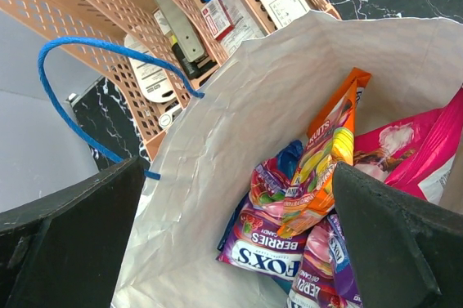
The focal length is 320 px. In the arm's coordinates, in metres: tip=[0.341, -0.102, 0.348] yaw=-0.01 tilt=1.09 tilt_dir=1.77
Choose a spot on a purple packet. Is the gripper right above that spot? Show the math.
Purple packet: at (270, 244)
Spot straight below the gripper: (305, 177)
Offset right in the image ≈ -0.047 m
Offset up in the image ≈ -0.072 m
Image right, in the arm's axes = (cos(yaw), sin(yaw)) = (cos(-0.01), sin(-0.01)) = (1.000, -0.010)
Image up, in the arm's axes = (-sin(yaw), cos(yaw)) = (0.010, 1.000)
Move = offset right × image right + offset up × image up = -0.047 × (1.000, -0.010) + (-0.072) × (0.010, 1.000) = (-0.048, -0.072) m
Goal = tip + move = (0.341, -0.102) + (-0.048, -0.072) = (0.293, -0.174) m
Length of the move = √((-0.048)² + (-0.072)²) = 0.087 m
Lined up (within 0.02 m)? 0.087 ≥ 0.02, so no
